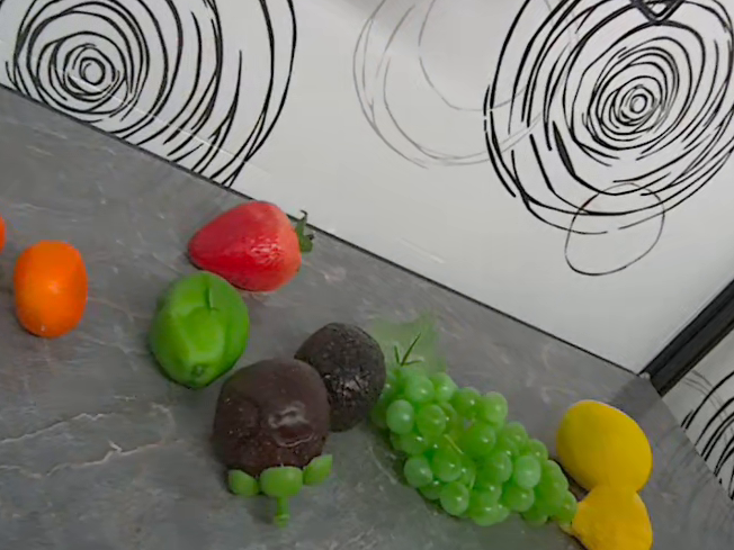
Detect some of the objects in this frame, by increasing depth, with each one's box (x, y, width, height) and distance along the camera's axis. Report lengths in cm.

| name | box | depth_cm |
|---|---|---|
| orange tomato | [12, 241, 76, 98] | 36.2 |
| dark avocado | [212, 359, 118, 117] | 36.7 |
| green bell pepper | [150, 272, 100, 116] | 39.7 |
| dark avocado | [296, 323, 91, 107] | 43.7 |
| green grape bunch | [373, 371, 205, 155] | 47.2 |
| red strawberry | [188, 202, 125, 90] | 49.9 |
| yellow lemon | [555, 400, 97, 92] | 58.5 |

